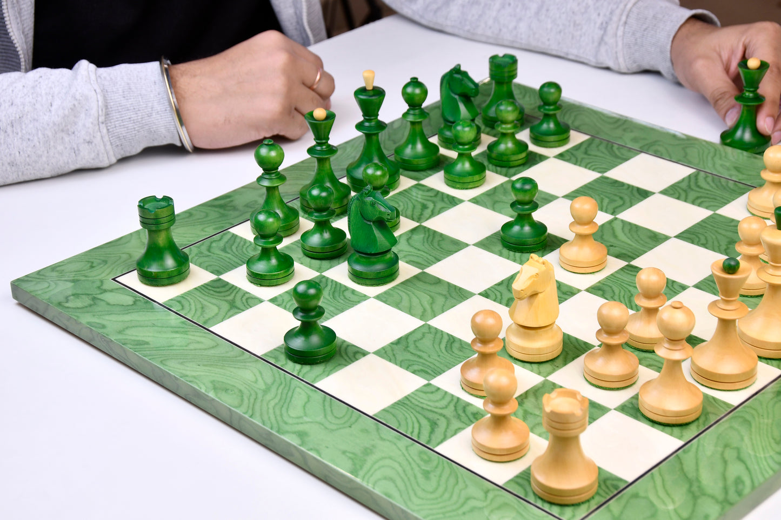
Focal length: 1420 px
Estimate the actual length of the silver bracelet.
6.8 centimeters
